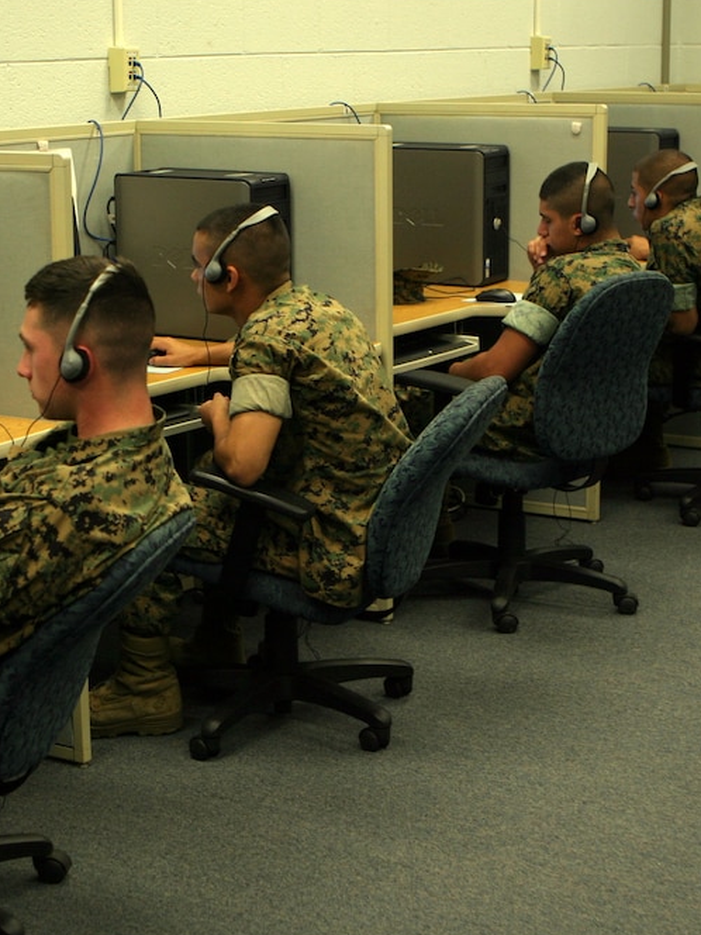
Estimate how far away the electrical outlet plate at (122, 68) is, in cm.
393.9
